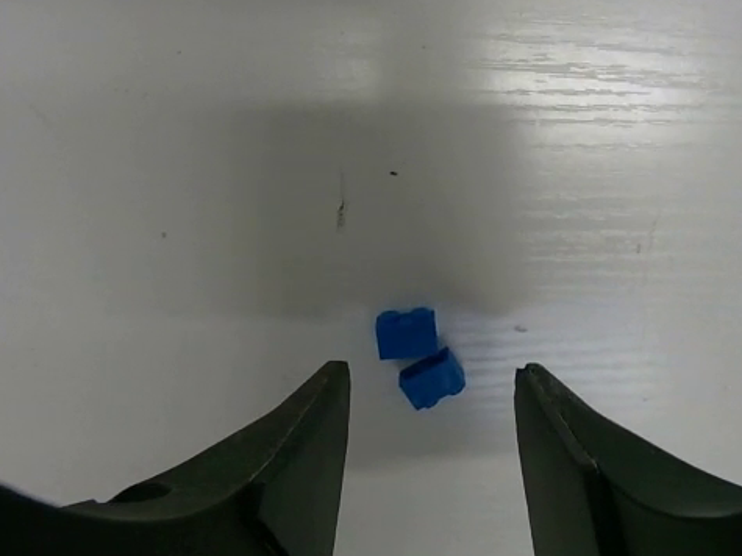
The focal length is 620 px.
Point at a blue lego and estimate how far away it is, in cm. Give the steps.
Pixel: (436, 377)
Opposite edges: (405, 394), (459, 366)
Size in pixels = √((459 − 405)² + (394 − 366)²) = 61 px
Physical size ≈ 1.7 cm
Depth = focal length × physical size / size in pixels = 620 × 1.7 / 61 = 17.3 cm
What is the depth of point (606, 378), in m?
0.175
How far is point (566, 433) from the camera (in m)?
0.098
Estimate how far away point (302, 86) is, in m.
0.143
